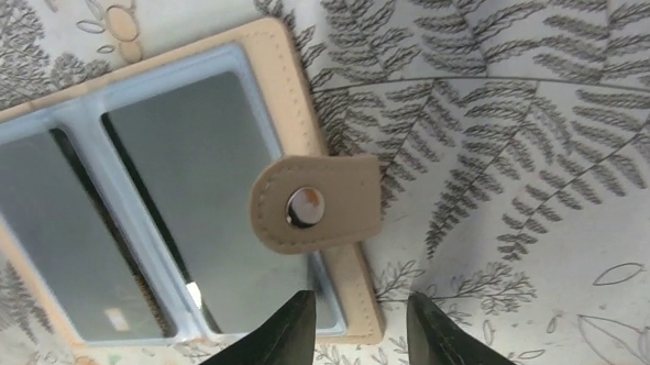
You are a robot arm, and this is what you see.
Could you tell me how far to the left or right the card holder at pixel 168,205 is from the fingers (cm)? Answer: left 6.3 centimetres
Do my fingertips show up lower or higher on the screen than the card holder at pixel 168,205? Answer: lower
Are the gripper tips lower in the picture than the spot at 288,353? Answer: no
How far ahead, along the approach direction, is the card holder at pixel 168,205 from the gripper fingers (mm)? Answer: 28 millimetres
